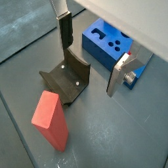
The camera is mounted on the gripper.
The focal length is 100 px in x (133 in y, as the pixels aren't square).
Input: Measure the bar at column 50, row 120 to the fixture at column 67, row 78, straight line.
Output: About 21.5 cm.
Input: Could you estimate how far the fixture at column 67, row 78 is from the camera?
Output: That's 34.7 cm.
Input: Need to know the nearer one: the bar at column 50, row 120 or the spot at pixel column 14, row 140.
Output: The bar at column 50, row 120 is closest.
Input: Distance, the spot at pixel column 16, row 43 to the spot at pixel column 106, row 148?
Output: 42.3 cm
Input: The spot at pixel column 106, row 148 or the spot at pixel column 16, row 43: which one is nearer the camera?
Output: Closer: the spot at pixel column 106, row 148
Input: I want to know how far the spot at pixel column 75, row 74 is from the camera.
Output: Close to 35.5 cm.
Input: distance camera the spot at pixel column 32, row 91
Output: About 33.1 cm.
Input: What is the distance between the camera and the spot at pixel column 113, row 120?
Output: The camera is 29.3 cm from the spot at pixel column 113, row 120.
